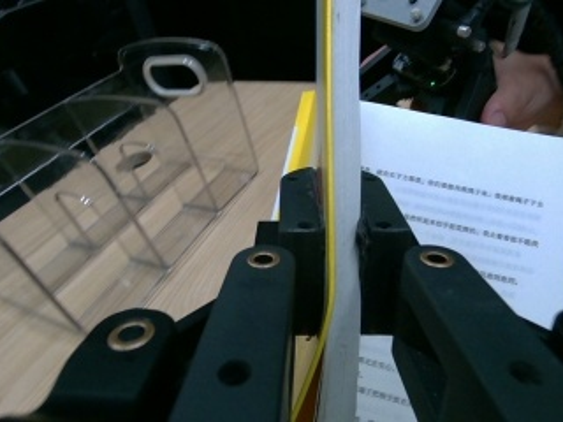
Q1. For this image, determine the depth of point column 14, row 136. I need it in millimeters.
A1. The camera is 346 millimeters from point column 14, row 136.

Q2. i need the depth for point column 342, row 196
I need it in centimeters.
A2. Close to 8.6 centimeters.

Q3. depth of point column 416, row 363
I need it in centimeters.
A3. It's roughly 7.1 centimeters from the lens.

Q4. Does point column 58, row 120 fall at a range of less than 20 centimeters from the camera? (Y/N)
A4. N

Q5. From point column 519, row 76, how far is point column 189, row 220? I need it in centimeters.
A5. roughly 30.9 centimeters

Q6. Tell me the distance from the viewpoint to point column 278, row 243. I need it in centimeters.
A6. Its depth is about 8.5 centimeters.

